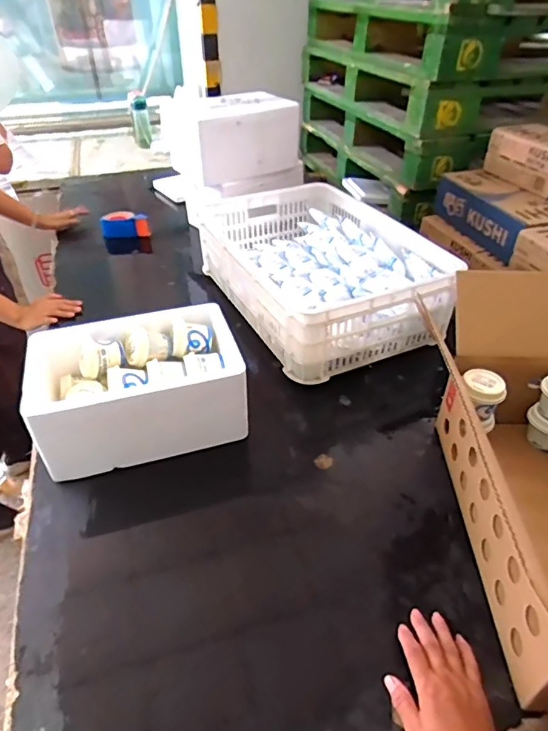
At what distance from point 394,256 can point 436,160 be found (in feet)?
1.899

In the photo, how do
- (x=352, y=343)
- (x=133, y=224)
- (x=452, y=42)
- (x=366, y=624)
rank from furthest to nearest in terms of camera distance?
(x=133, y=224)
(x=452, y=42)
(x=352, y=343)
(x=366, y=624)

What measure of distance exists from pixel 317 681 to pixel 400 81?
1588 millimetres

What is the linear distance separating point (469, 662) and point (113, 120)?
277.5 centimetres

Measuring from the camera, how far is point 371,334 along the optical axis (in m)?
0.981

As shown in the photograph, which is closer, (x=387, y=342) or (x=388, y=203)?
(x=387, y=342)

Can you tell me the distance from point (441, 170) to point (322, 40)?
785 millimetres

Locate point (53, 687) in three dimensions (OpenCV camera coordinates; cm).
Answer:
(-26.1, 38.0, 57.1)

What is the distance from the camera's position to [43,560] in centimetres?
68.3

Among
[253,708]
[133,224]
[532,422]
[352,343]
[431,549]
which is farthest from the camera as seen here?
[133,224]

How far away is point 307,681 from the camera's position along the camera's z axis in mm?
579

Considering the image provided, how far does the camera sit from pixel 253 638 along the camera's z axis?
0.614 metres

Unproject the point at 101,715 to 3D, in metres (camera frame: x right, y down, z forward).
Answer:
(-0.196, 0.398, 0.551)

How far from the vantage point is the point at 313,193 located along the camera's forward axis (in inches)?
51.95

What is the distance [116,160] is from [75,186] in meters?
0.325

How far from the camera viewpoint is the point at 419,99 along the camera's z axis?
140.6 centimetres

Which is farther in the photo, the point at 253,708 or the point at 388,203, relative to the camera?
the point at 388,203

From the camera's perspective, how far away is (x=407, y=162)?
1.538 metres

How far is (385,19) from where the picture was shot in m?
1.484

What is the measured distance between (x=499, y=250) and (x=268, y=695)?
44.47 inches

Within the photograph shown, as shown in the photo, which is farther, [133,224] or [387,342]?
[133,224]

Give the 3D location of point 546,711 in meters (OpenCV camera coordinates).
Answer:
(0.307, 0.390, 0.545)

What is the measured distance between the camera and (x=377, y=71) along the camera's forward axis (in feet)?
5.174
